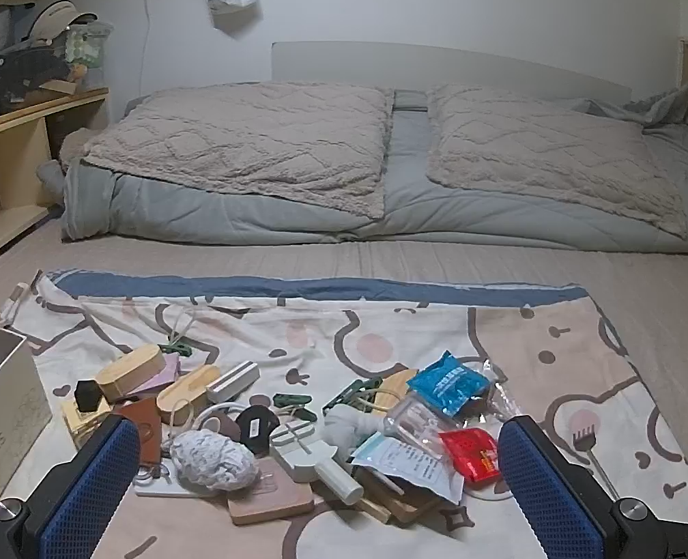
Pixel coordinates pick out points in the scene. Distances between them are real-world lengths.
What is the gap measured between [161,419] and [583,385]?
0.496 meters

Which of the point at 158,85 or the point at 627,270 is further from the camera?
the point at 158,85

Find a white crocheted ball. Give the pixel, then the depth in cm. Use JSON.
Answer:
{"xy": [213, 460], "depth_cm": 32.3}

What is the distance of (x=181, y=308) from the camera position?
566mm

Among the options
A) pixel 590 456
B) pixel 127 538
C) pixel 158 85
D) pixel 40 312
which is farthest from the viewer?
pixel 158 85

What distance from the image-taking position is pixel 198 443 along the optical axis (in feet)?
1.083

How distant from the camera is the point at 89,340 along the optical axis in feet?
1.680

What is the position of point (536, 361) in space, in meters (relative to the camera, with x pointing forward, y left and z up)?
(0.503, -0.252, -0.104)

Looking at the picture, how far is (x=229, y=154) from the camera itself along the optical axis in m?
0.857

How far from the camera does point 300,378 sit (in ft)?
1.569

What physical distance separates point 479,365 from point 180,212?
0.648m

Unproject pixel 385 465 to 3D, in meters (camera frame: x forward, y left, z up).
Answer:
(0.320, -0.036, -0.151)

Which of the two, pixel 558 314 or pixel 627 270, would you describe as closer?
pixel 558 314

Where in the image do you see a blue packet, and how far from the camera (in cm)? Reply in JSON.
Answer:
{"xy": [448, 381], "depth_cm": 42.9}

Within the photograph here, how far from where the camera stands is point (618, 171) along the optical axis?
0.831 metres

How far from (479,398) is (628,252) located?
0.677 metres

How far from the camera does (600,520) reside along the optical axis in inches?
2.39

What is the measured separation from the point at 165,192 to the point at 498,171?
711mm

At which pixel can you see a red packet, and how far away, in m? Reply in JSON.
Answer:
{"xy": [469, 453], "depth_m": 0.363}

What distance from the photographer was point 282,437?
37.0cm
